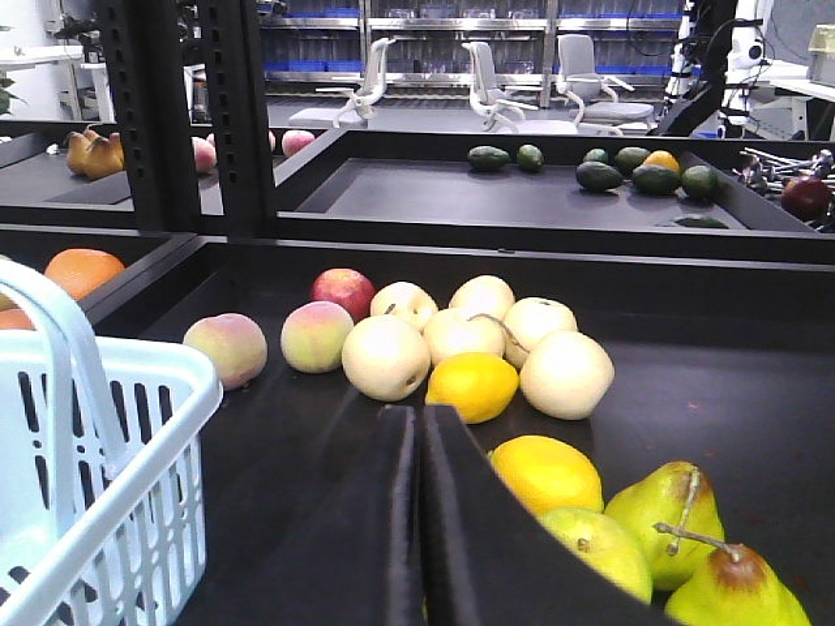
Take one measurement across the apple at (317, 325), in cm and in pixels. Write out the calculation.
Actual span ≈ 7.7 cm
Opposite edges: (302, 370), (326, 301)
Span in the image = √((326 − 302)² + (370 − 301)²) = 73 px
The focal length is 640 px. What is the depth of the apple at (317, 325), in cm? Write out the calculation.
Depth = focal length × actual span / span in the image = 640 × 7.7 / 73 = 67.5 cm
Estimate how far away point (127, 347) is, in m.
0.42
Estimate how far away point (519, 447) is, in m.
0.48
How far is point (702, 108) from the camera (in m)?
2.32
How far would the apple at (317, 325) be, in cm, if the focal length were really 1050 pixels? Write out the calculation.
Depth = focal length × actual span / span in the image = 1050 × 7.7 / 73 = 110.8 cm
